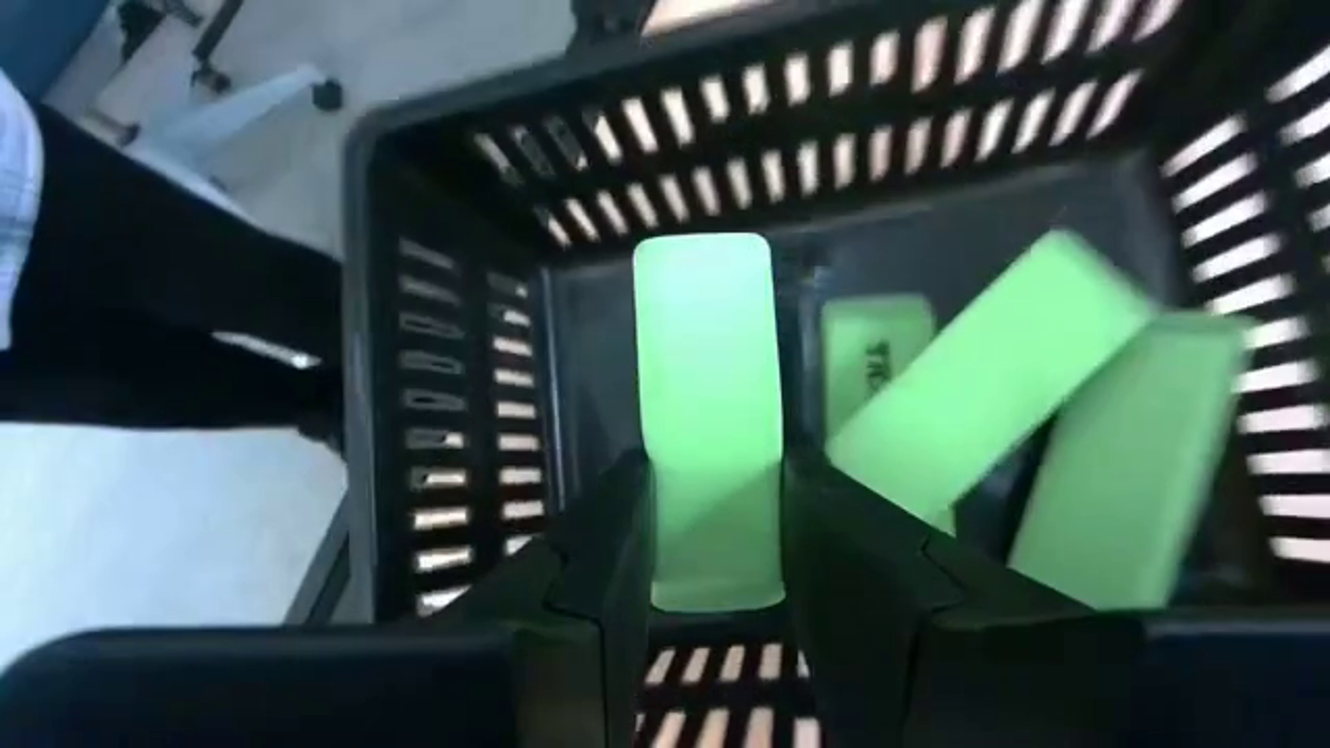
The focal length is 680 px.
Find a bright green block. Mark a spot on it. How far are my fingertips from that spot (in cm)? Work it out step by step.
Where the fingertips would meet: at (728, 485), depth ≈ 10.9 cm
Bright green block: at (709, 364), depth ≈ 9.8 cm
Ahead = object depth - fingertip depth = 9.8 - 10.9 = -1.1 cm
Right of the fingertips ≈ -0.4 cm
Down from the fingertips ≈ -1.9 cm
Distance = √(ahead² + right² + down²) = √((-1.1)² + (-0.4)² + (-1.9)²) = 2.2 cm
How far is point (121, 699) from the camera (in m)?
0.033
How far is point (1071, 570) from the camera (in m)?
0.109
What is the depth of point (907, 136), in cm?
13.8
